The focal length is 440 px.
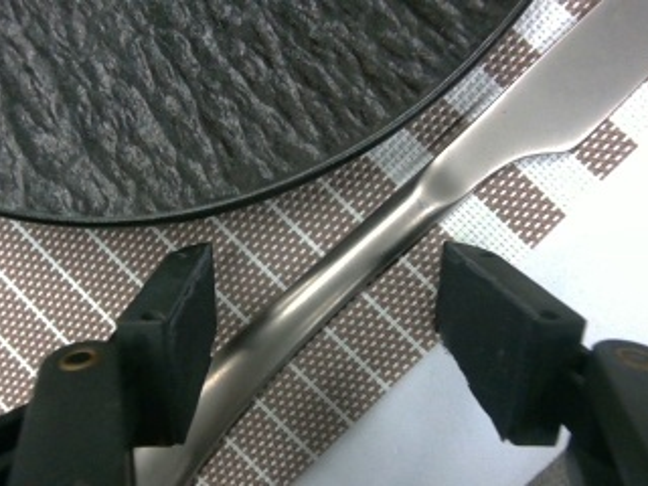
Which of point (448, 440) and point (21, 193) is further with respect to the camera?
point (448, 440)

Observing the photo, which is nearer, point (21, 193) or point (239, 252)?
point (21, 193)

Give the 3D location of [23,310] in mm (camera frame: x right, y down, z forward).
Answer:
(-78, 18, 107)

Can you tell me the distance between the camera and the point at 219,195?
8.6 cm

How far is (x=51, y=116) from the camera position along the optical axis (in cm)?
9.1

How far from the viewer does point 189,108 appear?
0.09 m

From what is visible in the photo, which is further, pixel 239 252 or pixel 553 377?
pixel 239 252

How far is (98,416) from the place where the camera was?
51mm

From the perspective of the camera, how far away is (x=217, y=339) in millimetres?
107

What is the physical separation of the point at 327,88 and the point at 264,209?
3.3 centimetres

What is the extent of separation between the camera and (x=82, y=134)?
91mm

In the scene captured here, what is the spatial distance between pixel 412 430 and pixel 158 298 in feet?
0.24

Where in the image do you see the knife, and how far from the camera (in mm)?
(387, 233), 106 mm

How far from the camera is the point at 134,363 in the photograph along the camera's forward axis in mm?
63

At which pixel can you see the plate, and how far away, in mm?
[167, 92], 93 mm

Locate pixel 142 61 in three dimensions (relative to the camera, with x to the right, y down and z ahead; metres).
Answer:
(-0.040, -0.040, 0.094)

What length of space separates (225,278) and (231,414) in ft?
0.11

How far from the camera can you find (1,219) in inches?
4.19

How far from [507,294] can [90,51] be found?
9.9 cm
